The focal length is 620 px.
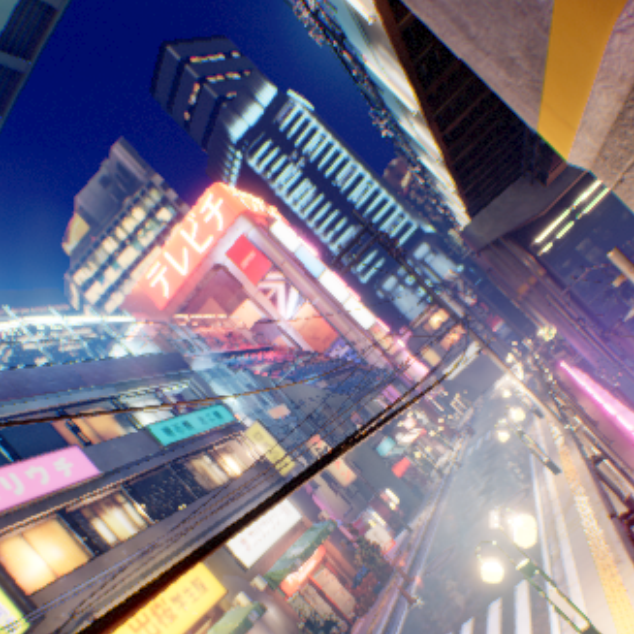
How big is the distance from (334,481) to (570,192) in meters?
19.0

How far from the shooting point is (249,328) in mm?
58440

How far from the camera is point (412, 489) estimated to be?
3557 cm

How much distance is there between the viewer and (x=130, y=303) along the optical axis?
65269 millimetres

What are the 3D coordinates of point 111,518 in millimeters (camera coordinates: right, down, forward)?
(-5786, 5710, 16541)

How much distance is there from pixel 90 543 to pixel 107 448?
150 inches

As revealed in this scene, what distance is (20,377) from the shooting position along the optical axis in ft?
58.1

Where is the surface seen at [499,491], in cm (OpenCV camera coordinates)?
(679, 661, 2243)

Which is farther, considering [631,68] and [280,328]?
[280,328]

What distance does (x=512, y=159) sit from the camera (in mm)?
28487

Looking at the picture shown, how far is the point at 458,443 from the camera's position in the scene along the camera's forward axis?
46.5 m

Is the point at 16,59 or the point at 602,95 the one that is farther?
the point at 16,59

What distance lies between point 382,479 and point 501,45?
110 feet

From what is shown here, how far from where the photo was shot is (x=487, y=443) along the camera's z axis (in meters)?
36.0

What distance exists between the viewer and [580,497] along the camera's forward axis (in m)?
14.2

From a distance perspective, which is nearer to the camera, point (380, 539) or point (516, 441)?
point (380, 539)

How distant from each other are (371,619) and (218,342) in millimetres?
30212

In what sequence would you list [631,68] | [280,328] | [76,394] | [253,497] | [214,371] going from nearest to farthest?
[631,68], [76,394], [253,497], [214,371], [280,328]

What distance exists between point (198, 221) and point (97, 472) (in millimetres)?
48451

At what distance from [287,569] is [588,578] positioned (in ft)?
34.4

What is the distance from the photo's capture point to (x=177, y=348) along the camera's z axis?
4262cm

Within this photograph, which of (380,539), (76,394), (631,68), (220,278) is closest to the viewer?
(631,68)

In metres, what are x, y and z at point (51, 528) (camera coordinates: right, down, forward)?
(-6.70, 5.35, 14.74)
